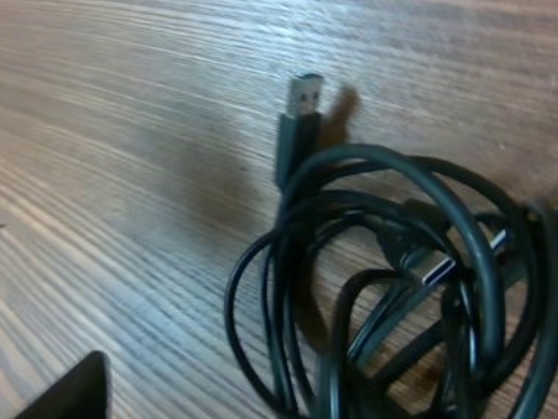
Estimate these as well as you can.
The distance from the camera to the wooden worktop at x=196, y=27 is 191 mm.
Between the point at x=262, y=305 and the point at x=511, y=240, the one that lies farther from the camera is the point at x=262, y=305.
Measured in 3D, the distance from the wooden worktop at x=196, y=27 to the point at x=154, y=75 is 30 mm.
Between the point at x=284, y=283 and the point at x=134, y=75, the one that lies farther from the camera is the point at x=134, y=75.
In the comparison between the point at x=445, y=262 and the point at x=154, y=75, the closer to the camera is the point at x=445, y=262.
Relative to the camera, the point at x=169, y=292 sits at a depth of 210 mm.
Measured point to point, the point at x=445, y=262 and the point at x=284, y=283 are 55 mm apart.
